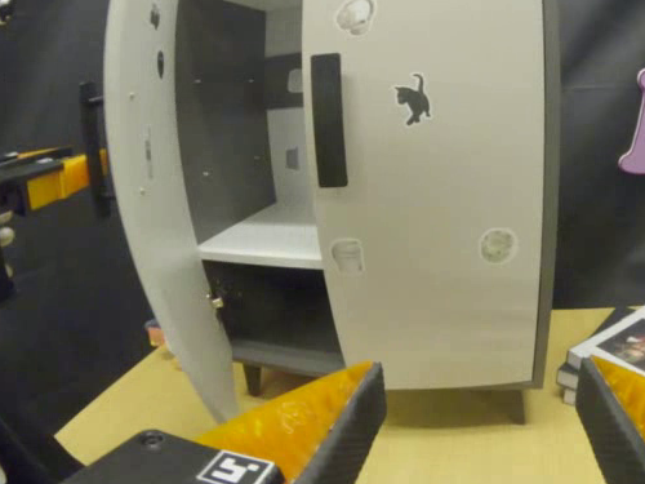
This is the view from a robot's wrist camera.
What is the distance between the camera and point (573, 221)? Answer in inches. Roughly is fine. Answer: 33
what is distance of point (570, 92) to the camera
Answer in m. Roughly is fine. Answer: 0.73
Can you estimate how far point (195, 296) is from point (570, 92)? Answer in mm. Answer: 866
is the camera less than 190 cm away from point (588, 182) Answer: Yes.
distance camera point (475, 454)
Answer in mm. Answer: 495
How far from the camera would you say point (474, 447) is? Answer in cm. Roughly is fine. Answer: 51
